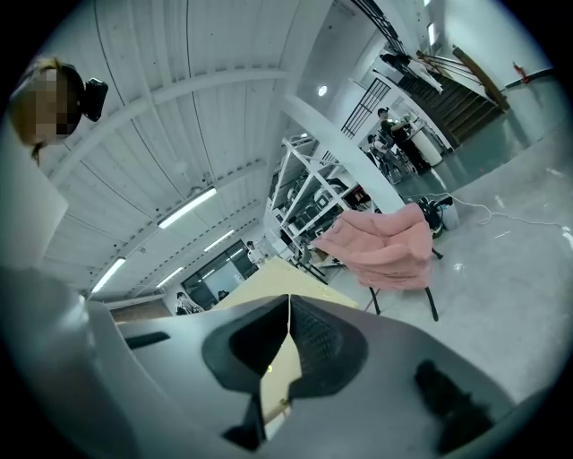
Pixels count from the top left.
Q1. distance from the spot at (x=256, y=191) to the spot at (x=344, y=248) in m?
A1. 3.91

Q2. Can you tell if the spot at (x=215, y=174) is more than 1 meter away from the camera? Reply YES or NO.
A2. YES

Q3. For the spot at (x=245, y=206) and the spot at (x=344, y=248), which is farther from the camera?
A3. spot at (x=245, y=206)

Q4. How far into the scene is the spot at (x=369, y=300), counting from the camera in m?
A4. 1.21

